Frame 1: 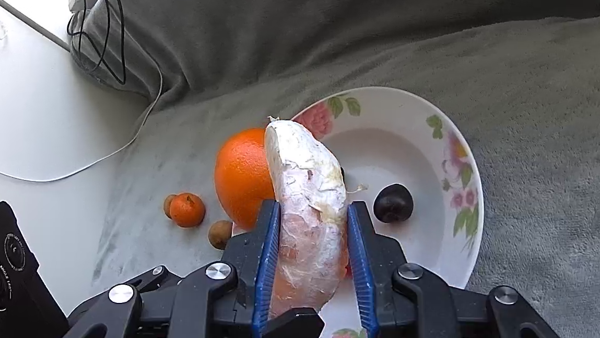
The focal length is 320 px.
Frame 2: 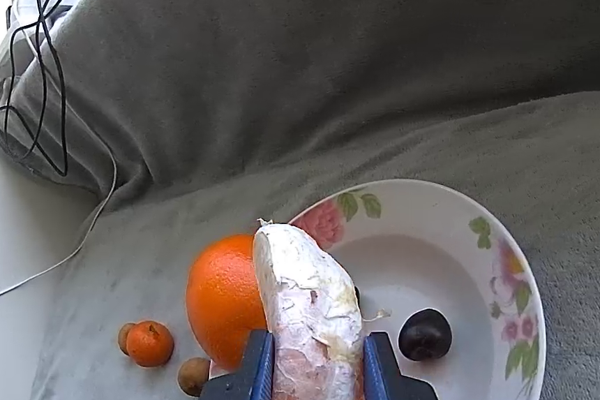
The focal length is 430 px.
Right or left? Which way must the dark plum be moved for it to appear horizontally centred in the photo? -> Left.
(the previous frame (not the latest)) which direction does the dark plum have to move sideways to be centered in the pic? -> Left.
